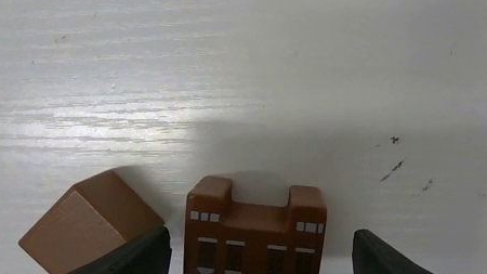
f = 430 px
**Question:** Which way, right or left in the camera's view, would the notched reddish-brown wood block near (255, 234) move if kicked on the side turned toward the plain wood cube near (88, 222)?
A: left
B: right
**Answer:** B

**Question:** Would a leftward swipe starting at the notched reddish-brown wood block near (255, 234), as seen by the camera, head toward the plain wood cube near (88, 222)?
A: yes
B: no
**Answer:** A

